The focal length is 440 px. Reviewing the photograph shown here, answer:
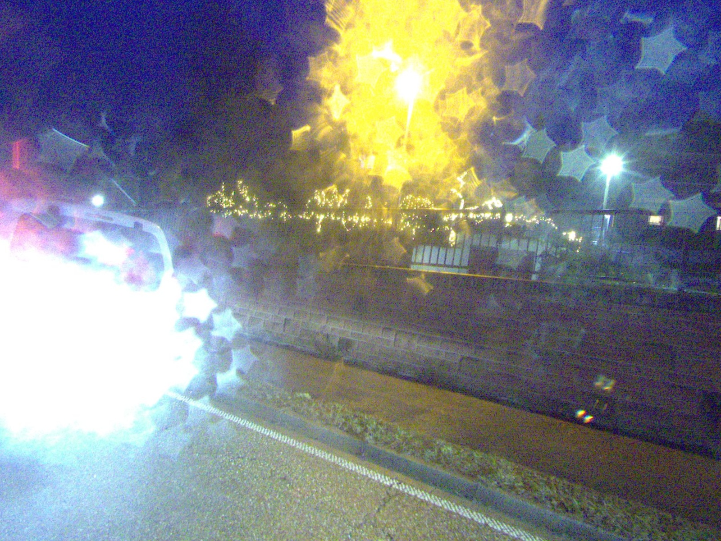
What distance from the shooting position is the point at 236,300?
9.31 metres

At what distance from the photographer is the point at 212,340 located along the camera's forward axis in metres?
8.61

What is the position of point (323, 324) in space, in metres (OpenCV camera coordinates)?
(-0.67, 0.95, 8.08)

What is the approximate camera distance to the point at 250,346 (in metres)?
8.77

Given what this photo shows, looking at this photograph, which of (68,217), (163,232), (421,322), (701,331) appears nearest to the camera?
(68,217)

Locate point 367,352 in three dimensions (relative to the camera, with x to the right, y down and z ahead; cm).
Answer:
(13, 134, 751)

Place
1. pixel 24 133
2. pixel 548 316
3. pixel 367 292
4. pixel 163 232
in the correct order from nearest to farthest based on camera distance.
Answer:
pixel 24 133
pixel 163 232
pixel 548 316
pixel 367 292

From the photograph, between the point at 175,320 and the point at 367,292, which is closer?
the point at 175,320

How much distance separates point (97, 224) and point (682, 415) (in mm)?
6552

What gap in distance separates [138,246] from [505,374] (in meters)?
4.97

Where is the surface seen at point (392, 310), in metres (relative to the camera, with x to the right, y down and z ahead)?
(0.54, 0.64, 7.42)

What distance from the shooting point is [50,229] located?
3.50 meters

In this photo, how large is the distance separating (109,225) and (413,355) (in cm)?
476

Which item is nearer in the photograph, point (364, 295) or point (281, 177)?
point (364, 295)

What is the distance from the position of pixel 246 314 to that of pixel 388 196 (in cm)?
1722

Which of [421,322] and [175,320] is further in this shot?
[421,322]

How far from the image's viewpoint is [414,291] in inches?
286

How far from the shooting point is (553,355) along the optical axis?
604cm

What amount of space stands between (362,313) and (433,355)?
146 centimetres

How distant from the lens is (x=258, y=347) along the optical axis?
858 centimetres

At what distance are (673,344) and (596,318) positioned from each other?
86cm

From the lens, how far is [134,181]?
13.1ft

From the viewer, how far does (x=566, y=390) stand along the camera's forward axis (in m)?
5.93
